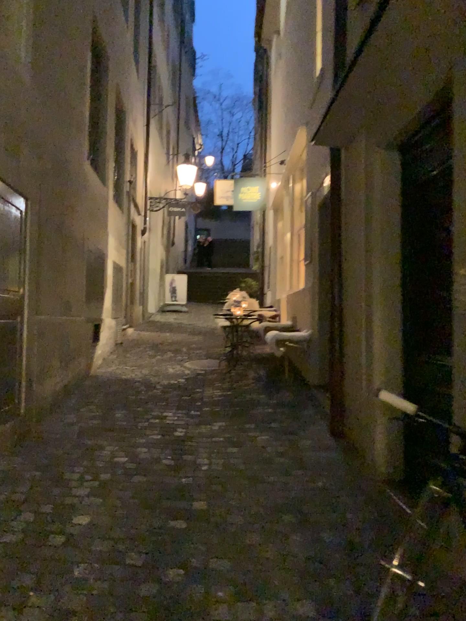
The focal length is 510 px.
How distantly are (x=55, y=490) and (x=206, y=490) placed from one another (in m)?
0.85

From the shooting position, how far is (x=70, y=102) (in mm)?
4539

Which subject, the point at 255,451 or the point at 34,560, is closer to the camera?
the point at 34,560

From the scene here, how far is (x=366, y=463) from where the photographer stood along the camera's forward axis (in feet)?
11.2

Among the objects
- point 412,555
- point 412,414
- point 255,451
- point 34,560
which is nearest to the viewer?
point 412,414

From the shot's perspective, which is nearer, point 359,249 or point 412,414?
point 412,414

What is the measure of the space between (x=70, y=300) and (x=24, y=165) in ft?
5.47

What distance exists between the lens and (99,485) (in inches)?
117

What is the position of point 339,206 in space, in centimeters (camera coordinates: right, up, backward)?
(88, 80, -421)

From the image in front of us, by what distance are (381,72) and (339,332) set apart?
2102 millimetres

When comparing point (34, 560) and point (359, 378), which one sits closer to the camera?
point (34, 560)

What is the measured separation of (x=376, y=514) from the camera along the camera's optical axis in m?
2.72

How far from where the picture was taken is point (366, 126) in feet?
11.0

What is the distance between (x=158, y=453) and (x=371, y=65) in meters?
2.74

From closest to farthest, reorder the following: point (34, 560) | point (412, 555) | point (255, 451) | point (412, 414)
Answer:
1. point (412, 414)
2. point (412, 555)
3. point (34, 560)
4. point (255, 451)

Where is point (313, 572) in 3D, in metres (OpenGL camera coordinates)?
(0.35, -1.15, -2.20)

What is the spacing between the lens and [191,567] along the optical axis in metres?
2.24

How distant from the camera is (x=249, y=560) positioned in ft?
7.55

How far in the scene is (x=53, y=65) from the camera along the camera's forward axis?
411 centimetres

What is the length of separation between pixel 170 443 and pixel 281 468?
88 cm

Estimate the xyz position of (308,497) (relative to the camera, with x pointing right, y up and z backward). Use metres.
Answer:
(0.43, -1.10, -2.93)

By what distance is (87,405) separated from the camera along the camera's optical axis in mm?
4570

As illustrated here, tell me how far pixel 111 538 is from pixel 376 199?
8.48 ft
